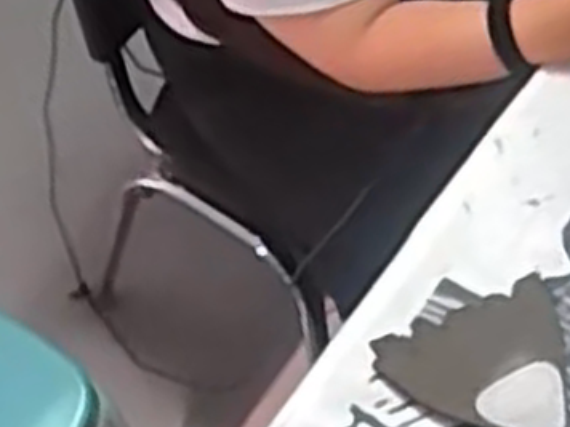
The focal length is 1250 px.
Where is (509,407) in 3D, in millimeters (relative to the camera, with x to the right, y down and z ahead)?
(166, 143, 919)

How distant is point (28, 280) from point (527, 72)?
0.95m

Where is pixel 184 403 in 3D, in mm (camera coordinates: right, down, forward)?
(-140, 267, 1738)

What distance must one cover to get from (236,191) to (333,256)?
0.460 ft

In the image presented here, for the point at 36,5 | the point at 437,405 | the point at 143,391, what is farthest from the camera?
the point at 36,5

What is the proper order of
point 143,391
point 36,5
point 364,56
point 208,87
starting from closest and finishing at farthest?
1. point 364,56
2. point 208,87
3. point 143,391
4. point 36,5

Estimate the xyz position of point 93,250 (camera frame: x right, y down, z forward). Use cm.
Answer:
(-27.3, 5.3, 177.6)

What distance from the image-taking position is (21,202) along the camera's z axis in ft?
6.14

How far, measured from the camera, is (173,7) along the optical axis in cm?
129.4

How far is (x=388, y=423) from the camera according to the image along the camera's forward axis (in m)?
0.92

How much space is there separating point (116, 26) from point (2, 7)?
0.69 meters

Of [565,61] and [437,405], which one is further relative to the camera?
[565,61]

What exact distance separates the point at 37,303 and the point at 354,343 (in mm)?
941

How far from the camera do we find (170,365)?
1745mm

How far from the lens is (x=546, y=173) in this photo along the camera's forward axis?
3.407ft

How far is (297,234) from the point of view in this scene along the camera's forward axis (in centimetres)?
134.9

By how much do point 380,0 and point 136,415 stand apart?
0.79 metres

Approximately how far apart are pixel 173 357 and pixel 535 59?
32.43 inches

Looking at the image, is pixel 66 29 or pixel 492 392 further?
pixel 66 29

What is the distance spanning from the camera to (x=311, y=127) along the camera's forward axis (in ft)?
4.19

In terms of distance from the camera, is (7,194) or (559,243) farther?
(7,194)

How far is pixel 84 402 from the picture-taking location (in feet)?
4.07

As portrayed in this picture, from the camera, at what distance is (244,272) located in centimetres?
170.6
